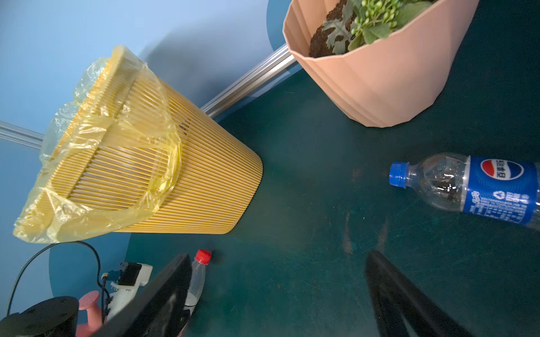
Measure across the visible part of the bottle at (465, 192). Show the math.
True size ≈ 5.5 cm
Edge pixels: (463, 212), (469, 156)
Size in pixels = √((469 − 463)² + (212 − 156)²) = 56 px
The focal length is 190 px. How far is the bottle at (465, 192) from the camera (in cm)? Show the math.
Distance = focal length × true size / size in pixels = 190 × 5.5 / 56 = 18.7 cm
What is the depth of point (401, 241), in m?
0.25
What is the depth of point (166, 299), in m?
0.07
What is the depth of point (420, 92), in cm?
23.0
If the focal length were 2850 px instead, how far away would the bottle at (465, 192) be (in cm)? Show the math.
Distance = focal length × true size / size in pixels = 2850 × 5.5 / 56 = 279.9 cm
